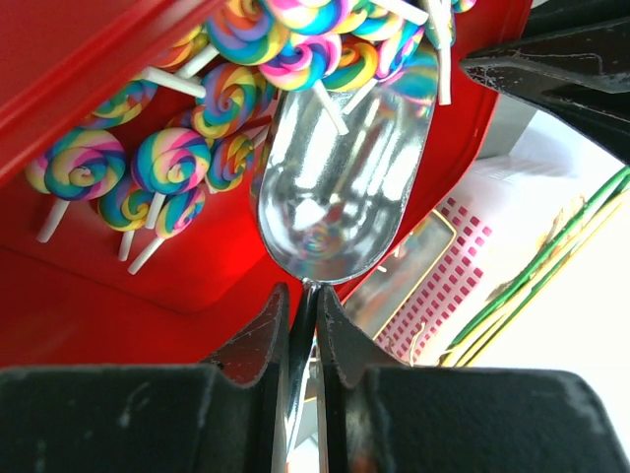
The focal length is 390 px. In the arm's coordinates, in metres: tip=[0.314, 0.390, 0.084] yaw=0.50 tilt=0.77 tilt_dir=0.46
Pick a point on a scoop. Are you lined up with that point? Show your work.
Scoop: at (333, 192)
Where the gripper would land if lowered vertically: (210, 205)
Gap right in the image ≈ 0.023 m
Gap up in the image ≈ 0.030 m
Image right, in the arm's axes = (cos(yaw), sin(yaw)) = (cos(0.50), sin(0.50)) = (0.878, 0.479)
Image up, in the arm's axes = (-sin(yaw), cos(yaw)) = (-0.479, 0.878)
Move = gap right × image right + gap up × image up = 0.023 × (0.878, 0.479) + 0.030 × (-0.479, 0.878) = (0.006, 0.037) m
New position = tip + move = (0.314, 0.390) + (0.006, 0.037) = (0.320, 0.427) m
Distance to move = √(0.006² + 0.037²) = 0.037 m
Lined up (within 0.02 m)? 0.037 ≥ 0.02, so no
